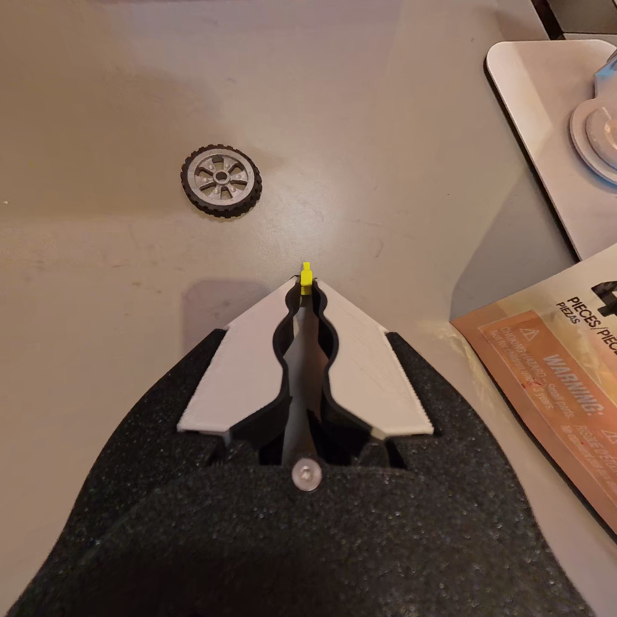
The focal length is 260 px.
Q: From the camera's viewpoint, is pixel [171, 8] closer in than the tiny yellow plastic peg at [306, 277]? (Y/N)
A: N
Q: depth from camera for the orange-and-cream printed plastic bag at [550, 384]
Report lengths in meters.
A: 0.134m
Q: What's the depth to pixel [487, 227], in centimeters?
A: 18.5cm
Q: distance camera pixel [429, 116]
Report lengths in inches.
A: 7.9in
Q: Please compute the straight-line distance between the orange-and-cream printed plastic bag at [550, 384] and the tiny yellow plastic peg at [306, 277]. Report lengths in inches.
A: 5.5in
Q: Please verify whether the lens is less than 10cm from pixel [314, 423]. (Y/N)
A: N
